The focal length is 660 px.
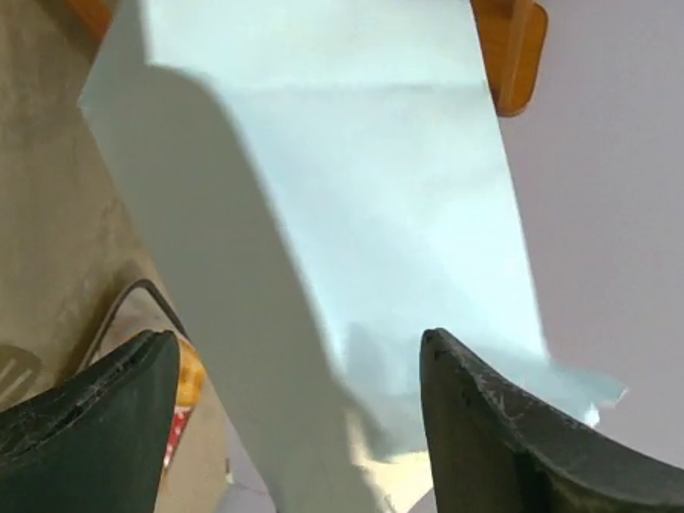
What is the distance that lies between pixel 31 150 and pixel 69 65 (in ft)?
0.216

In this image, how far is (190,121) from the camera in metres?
0.254

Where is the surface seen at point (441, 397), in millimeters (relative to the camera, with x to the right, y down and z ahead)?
(18, 26, 123)

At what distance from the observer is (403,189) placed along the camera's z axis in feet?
0.975

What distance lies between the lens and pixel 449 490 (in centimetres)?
11.6

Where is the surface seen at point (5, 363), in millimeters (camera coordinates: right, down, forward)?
(-235, 74, 455)

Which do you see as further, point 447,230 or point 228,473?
point 228,473

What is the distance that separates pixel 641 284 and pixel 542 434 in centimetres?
63.3

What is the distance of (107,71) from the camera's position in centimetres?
27.3

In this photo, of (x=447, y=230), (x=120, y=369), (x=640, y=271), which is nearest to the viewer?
(x=120, y=369)

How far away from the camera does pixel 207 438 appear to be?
0.873 meters

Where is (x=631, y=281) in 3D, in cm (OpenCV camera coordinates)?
(28.8, 2.4, 66.2)

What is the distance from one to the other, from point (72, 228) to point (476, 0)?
384 millimetres

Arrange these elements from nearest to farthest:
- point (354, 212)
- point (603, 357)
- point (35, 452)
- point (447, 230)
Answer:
point (35, 452) → point (354, 212) → point (447, 230) → point (603, 357)

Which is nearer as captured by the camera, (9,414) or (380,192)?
(9,414)

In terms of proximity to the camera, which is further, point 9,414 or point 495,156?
point 495,156

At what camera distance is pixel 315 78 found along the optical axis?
11.44 inches

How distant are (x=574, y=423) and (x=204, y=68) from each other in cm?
20.8

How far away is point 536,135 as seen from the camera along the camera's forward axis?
0.615 meters

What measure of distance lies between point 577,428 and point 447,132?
0.255 metres

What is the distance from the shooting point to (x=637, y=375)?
72.0 centimetres

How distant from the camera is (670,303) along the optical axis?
0.662 meters

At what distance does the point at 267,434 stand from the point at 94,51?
1.068 feet
